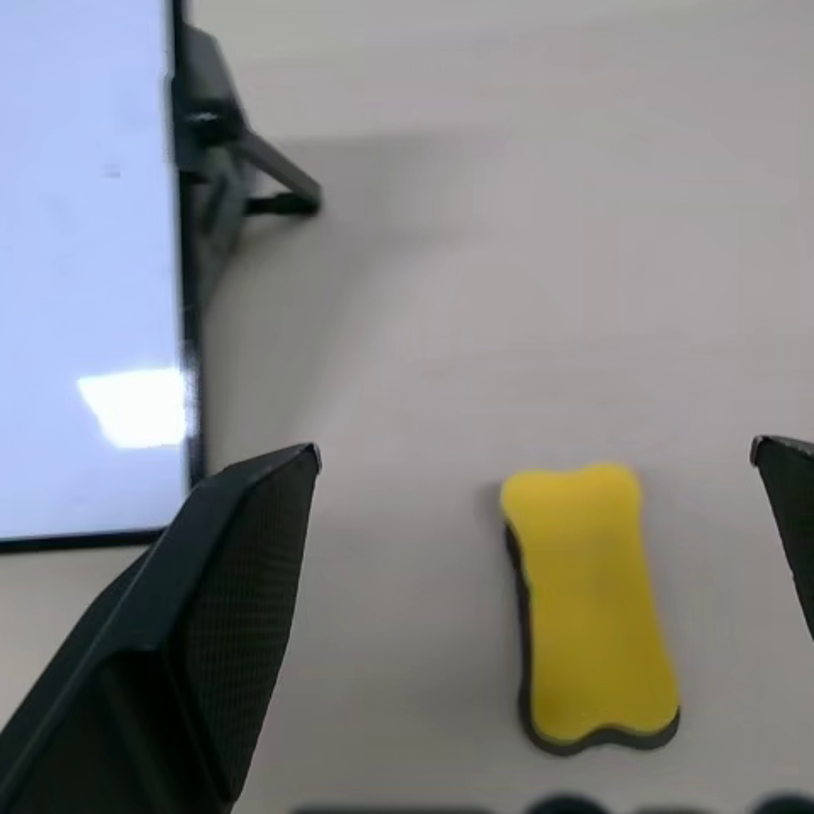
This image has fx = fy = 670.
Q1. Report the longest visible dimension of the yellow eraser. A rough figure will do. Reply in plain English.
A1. Looks like 0.07m.

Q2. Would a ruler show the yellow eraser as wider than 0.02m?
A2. yes

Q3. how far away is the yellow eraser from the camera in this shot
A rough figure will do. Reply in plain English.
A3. Somewhere near 0.16m.

